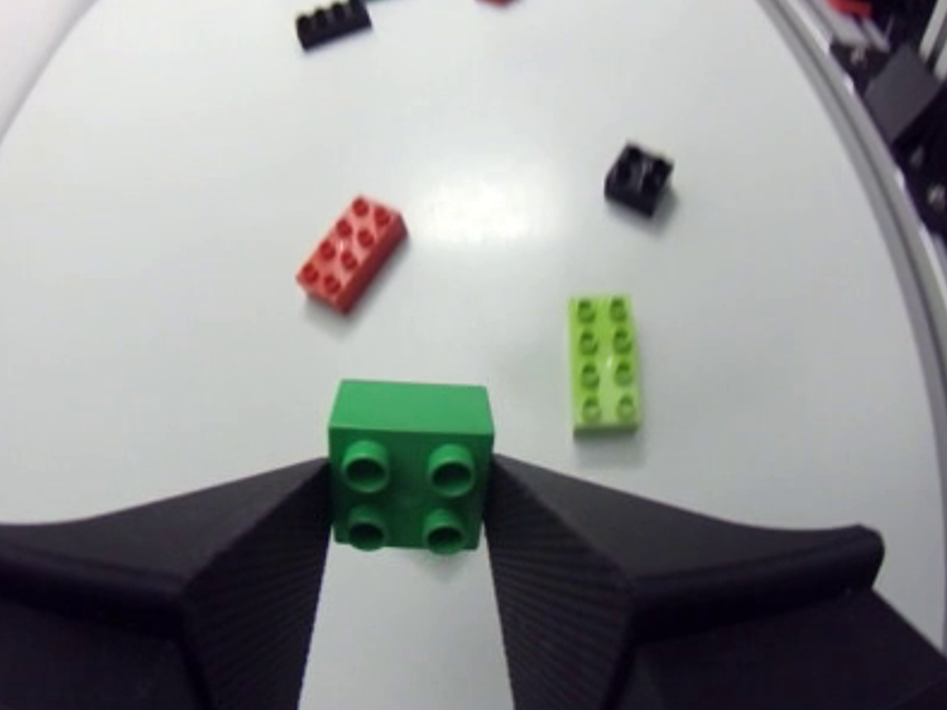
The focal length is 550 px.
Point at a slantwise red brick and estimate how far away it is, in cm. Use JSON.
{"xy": [351, 253], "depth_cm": 29.3}
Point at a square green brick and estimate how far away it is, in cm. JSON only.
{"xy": [411, 466], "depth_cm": 10.1}
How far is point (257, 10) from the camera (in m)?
0.49
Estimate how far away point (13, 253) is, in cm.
42.9
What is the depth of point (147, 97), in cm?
46.8
